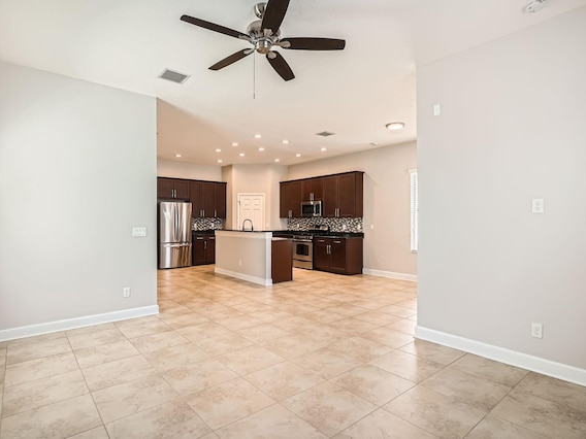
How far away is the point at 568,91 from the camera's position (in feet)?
8.88

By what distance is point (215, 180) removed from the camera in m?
10.3

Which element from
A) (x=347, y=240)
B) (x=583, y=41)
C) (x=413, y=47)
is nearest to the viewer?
(x=583, y=41)

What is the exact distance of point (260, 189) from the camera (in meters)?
10.1

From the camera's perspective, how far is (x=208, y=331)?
3881mm

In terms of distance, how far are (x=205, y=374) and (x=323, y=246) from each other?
19.0 ft

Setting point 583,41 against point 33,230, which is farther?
point 33,230

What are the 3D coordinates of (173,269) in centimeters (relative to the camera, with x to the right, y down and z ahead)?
(-307, 129, 875)

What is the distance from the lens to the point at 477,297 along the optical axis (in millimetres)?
3216

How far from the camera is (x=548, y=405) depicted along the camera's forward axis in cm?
231

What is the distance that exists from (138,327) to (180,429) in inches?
88.9

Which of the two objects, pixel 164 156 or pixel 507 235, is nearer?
pixel 507 235

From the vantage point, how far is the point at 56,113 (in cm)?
384

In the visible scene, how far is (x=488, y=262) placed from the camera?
124 inches

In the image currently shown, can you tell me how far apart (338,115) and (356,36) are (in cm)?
235

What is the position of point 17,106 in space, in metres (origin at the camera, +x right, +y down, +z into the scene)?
(-2.95, -1.21, 3.64)

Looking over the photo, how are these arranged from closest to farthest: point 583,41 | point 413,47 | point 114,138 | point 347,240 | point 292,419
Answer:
point 292,419 → point 583,41 → point 413,47 → point 114,138 → point 347,240

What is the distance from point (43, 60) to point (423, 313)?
189 inches

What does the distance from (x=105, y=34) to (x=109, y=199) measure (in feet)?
6.26

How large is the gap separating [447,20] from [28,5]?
3.34m

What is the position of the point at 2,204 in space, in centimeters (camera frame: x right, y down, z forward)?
(-304, -16, 357)

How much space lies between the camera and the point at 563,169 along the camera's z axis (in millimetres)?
2731

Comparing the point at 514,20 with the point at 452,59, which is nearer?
the point at 514,20
